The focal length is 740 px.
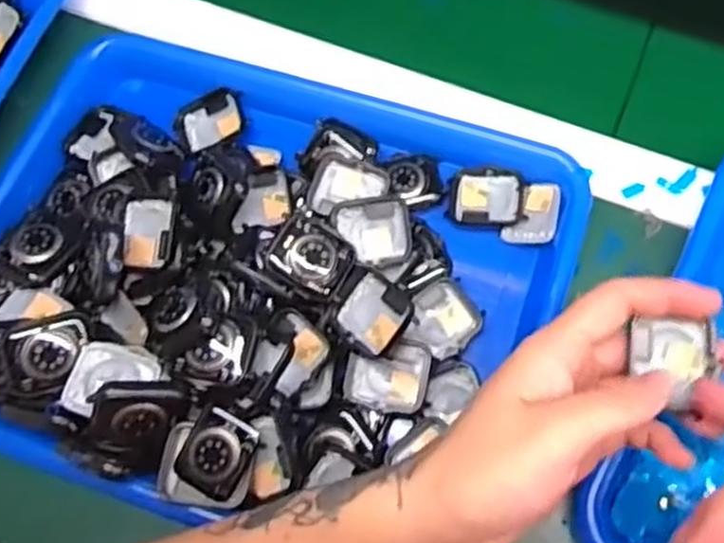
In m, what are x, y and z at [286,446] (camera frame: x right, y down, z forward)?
(-0.036, 0.087, 0.391)

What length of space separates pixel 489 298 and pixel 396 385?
7.0cm

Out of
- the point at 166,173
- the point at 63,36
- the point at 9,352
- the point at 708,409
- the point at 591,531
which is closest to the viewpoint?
the point at 708,409

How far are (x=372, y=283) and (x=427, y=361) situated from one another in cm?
5.0

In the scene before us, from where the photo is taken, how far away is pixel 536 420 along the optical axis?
0.284 meters

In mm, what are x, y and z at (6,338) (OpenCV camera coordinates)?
(-173, 31, 395)

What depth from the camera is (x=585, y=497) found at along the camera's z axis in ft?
1.194

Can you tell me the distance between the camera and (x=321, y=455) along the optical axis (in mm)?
384

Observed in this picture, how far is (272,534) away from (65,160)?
0.275m

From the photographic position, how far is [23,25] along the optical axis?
0.498 m

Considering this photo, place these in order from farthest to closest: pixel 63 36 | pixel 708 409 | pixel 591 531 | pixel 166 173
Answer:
1. pixel 63 36
2. pixel 166 173
3. pixel 591 531
4. pixel 708 409

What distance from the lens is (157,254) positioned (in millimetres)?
415

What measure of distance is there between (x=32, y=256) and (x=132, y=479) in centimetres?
12.9

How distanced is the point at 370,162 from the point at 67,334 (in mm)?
181

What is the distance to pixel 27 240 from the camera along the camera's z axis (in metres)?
0.415

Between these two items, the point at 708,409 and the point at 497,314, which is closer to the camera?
the point at 708,409

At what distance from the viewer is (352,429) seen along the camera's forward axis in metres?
0.390

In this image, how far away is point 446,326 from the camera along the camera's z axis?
1.353ft

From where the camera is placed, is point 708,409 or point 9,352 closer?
point 708,409

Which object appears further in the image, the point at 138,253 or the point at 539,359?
the point at 138,253

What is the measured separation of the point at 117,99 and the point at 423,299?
244 millimetres

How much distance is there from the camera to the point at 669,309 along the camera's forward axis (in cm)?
30.4

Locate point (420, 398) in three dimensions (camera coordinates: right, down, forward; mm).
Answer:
(31, 65, 392)
